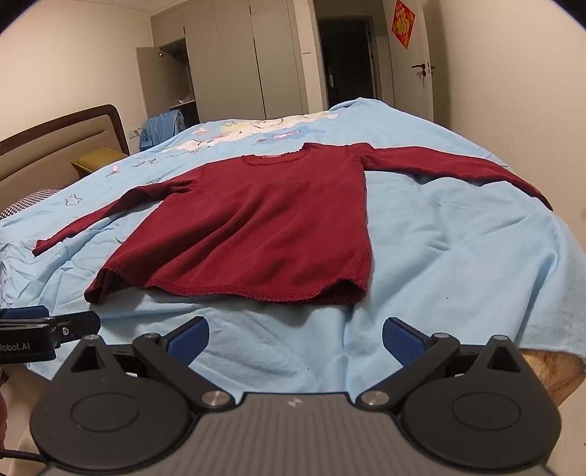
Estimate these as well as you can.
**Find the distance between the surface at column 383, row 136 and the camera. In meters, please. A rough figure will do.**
Around 0.7 meters

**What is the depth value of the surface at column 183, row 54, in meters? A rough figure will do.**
Around 2.9 meters

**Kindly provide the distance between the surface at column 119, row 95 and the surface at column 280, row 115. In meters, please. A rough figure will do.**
Around 1.9 meters

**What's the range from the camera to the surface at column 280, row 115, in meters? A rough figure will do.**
Around 2.8 meters

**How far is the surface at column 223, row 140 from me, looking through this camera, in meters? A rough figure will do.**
Around 1.3 meters

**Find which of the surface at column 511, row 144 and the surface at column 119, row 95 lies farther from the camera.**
The surface at column 119, row 95

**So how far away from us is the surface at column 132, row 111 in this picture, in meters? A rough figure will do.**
Around 2.3 meters

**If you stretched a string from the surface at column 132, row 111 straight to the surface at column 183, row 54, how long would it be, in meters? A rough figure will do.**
Around 1.4 meters

